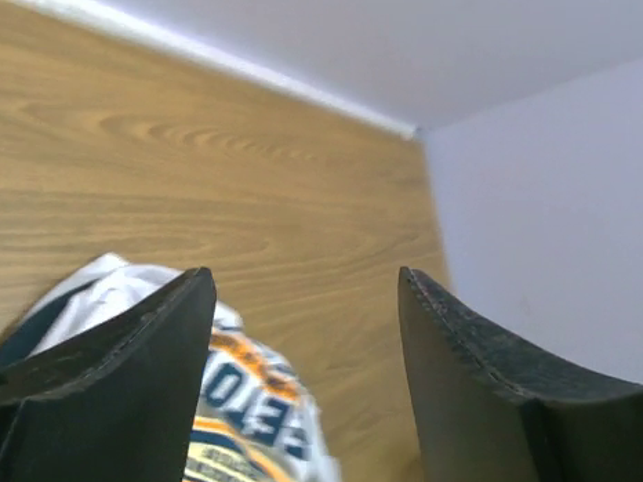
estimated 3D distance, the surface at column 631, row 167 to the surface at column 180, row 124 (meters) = 0.521
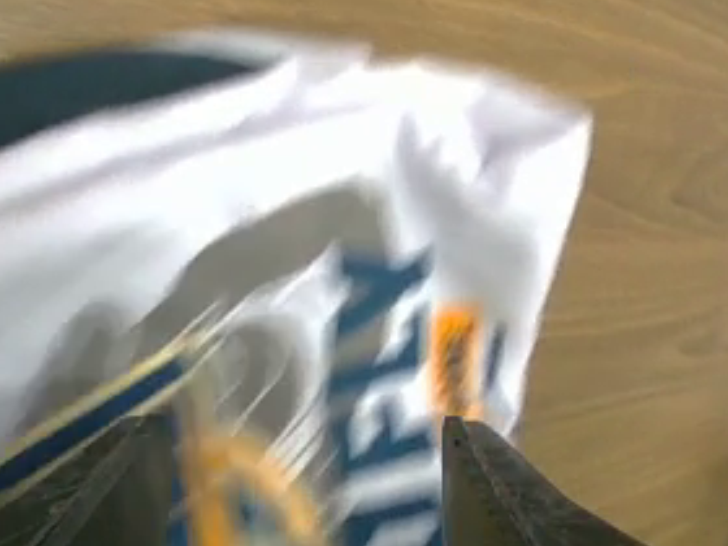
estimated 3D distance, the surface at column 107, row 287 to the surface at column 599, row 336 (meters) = 0.210
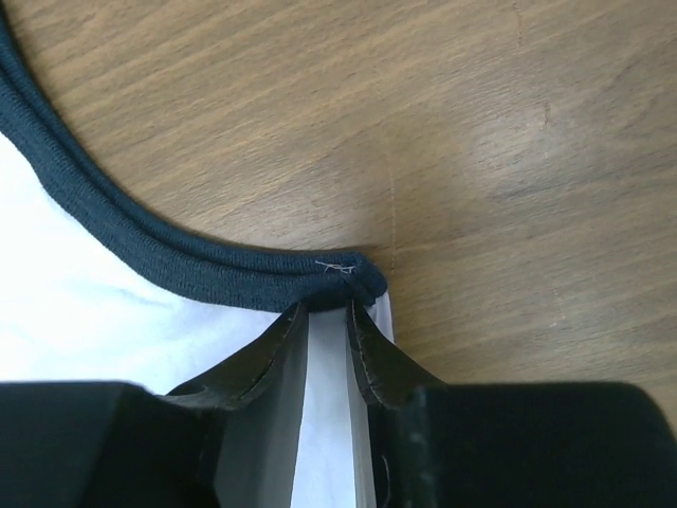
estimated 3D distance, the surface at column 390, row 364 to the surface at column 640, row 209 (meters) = 0.100
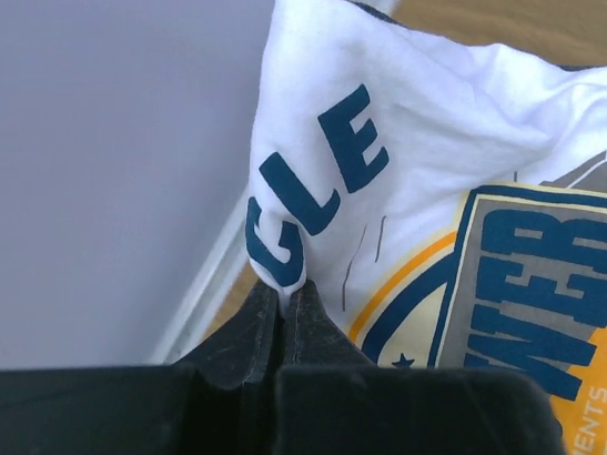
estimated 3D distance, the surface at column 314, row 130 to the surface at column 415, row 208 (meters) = 0.049
